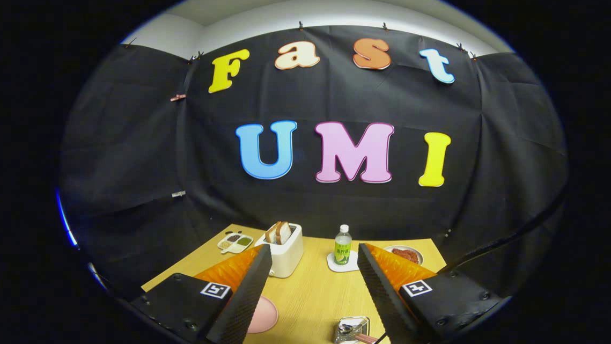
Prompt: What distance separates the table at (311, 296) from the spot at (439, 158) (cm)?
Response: 90.2 cm

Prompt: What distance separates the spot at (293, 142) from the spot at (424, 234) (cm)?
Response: 93.6 cm

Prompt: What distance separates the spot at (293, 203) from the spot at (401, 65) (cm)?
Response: 104.6 cm

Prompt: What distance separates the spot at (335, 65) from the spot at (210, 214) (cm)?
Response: 133.8 cm

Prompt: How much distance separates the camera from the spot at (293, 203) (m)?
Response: 0.924 m

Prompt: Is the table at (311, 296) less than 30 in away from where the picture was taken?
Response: Yep

